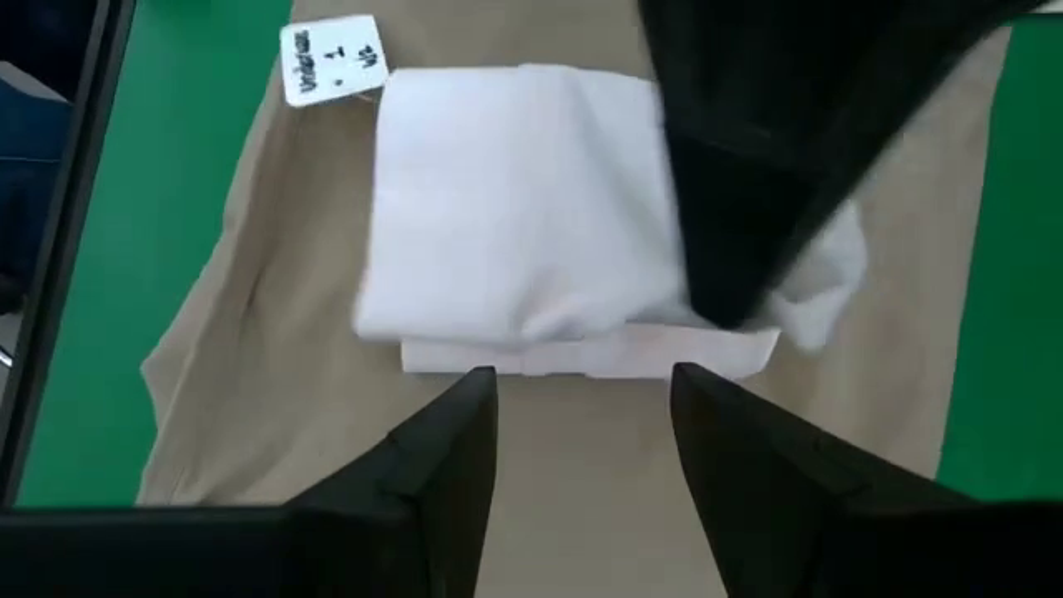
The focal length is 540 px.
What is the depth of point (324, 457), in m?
0.183
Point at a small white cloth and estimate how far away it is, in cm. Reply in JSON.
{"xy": [522, 279], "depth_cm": 14.0}
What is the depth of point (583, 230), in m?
0.140
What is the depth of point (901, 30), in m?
0.059
